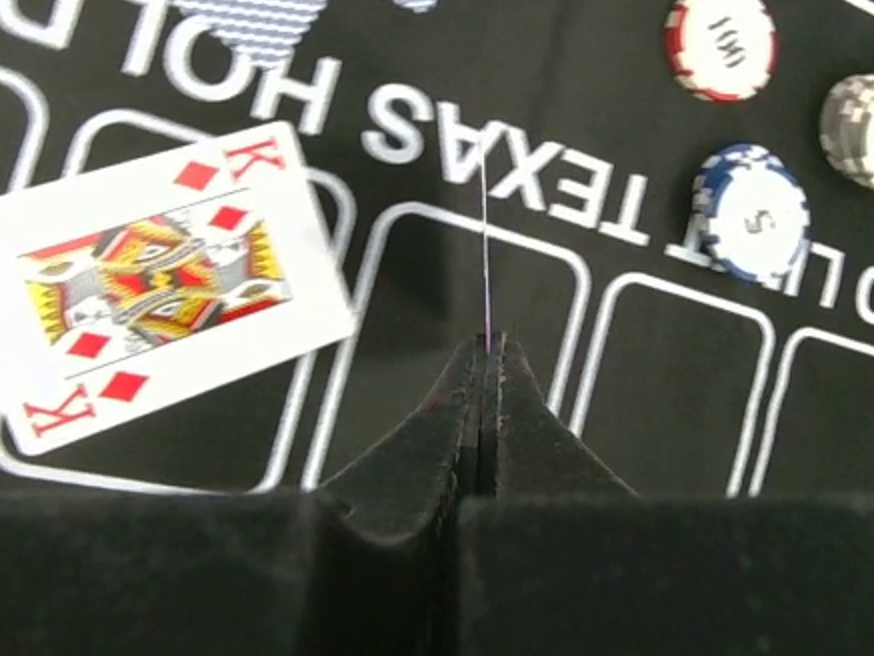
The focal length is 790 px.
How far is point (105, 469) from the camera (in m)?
0.199
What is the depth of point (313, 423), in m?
0.220
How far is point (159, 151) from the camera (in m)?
0.202
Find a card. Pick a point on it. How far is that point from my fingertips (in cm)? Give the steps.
Where the fingertips would meet: at (491, 362), depth ~ 14.9 cm
Card: at (125, 289), depth ~ 20.0 cm
Ahead = object depth - fingertip depth = 20.0 - 14.9 = 5.1 cm
Right of the fingertips ~ -9.6 cm
Down from the fingertips ~ -1.2 cm
Total distance = sqrt(ahead**2 + right**2 + down**2) = sqrt(5.1**2 + (-9.6)**2 + (-1.2)**2) = 10.9 cm
